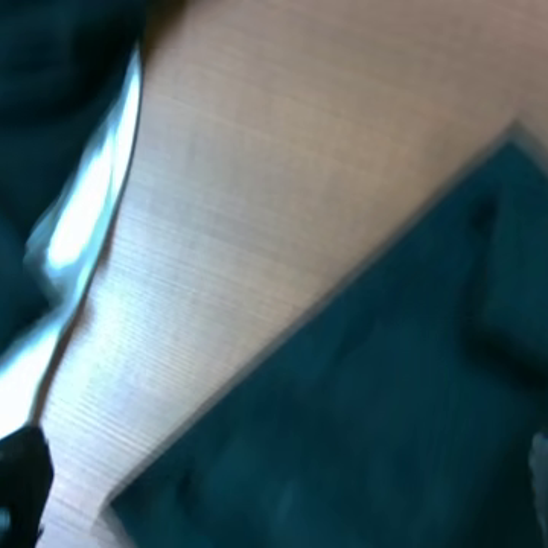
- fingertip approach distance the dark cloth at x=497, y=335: 13.3 centimeters
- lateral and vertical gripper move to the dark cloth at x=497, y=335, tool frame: 10.0 centimeters right, then 6.0 centimeters down
